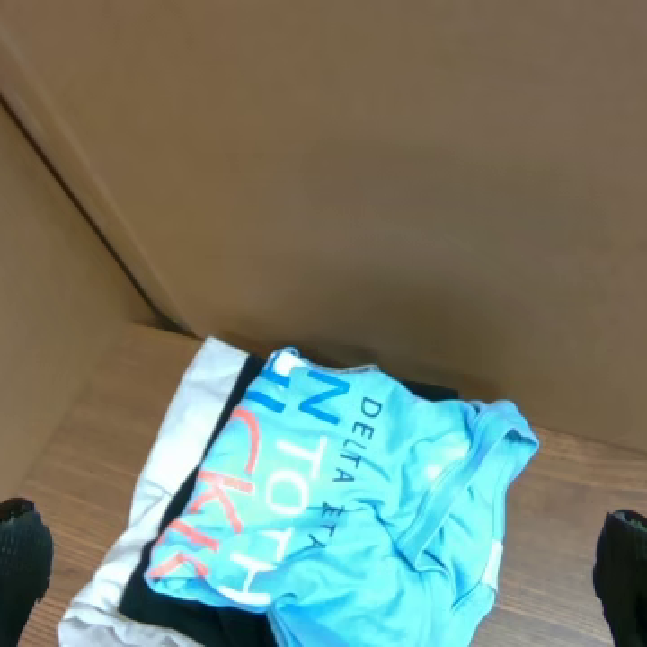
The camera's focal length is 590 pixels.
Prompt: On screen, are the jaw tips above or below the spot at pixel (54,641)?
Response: In the picture, the jaw tips are above the spot at pixel (54,641).

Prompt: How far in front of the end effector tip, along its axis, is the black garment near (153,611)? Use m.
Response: Around 0.198 metres to go.

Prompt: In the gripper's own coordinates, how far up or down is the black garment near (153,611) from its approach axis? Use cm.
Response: It's 27.8 centimetres down in the gripper's frame.

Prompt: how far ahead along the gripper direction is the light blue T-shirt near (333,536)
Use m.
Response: 0.208 metres along the approach axis.

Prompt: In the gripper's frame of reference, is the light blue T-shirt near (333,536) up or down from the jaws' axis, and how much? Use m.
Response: Move 0.217 metres down.

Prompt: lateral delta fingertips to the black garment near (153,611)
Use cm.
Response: Best guess: 11.4 centimetres to the left.

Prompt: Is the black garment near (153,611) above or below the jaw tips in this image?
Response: In the image, the black garment near (153,611) is below the jaw tips.

